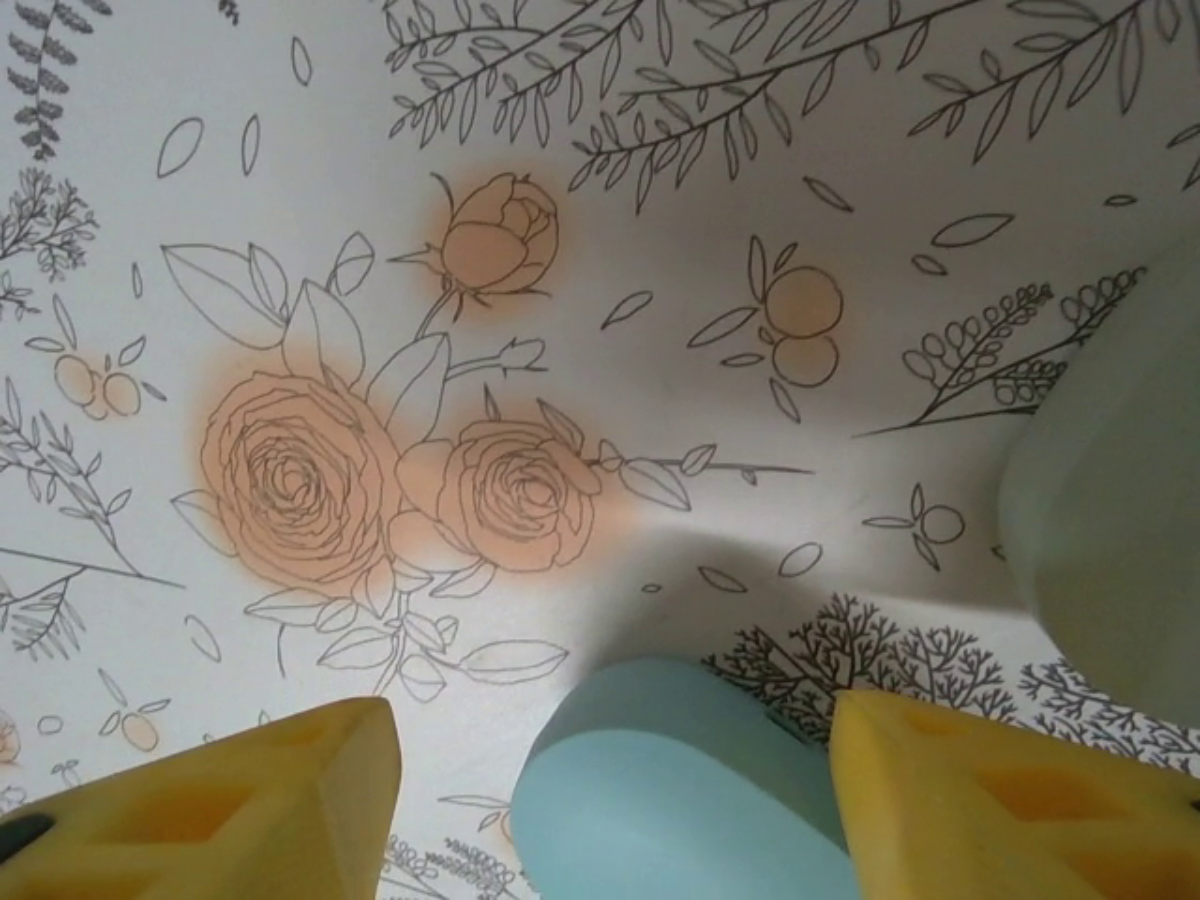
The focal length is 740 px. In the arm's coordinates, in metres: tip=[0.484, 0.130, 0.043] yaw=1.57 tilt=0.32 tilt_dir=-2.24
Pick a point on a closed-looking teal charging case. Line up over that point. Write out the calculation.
Closed-looking teal charging case: pixel (664, 788)
Spot straight below the gripper: (628, 693)
Error right in the picture ≈ 0.006 m
Error up in the picture ≈ -0.009 m
Picture right, in the arm's axes = (cos(yaw), sin(yaw)) = (cos(1.57), sin(1.57)) = (0.001, 1.000)
Picture up, in the arm's axes = (-sin(yaw), cos(yaw)) = (-1.000, 0.001)
Move = error right × picture right + error up × picture up = 0.006 × (0.001, 1.000) + (-0.009) × (-1.000, 0.001) = (0.009, 0.006) m
New position = tip + move = (0.484, 0.130) + (0.009, 0.006) = (0.493, 0.136) m
Distance to move = √(0.009² + 0.006²) = 0.011 m
Lined up already (within 0.02 m)? 0.011 < 0.02, so yes
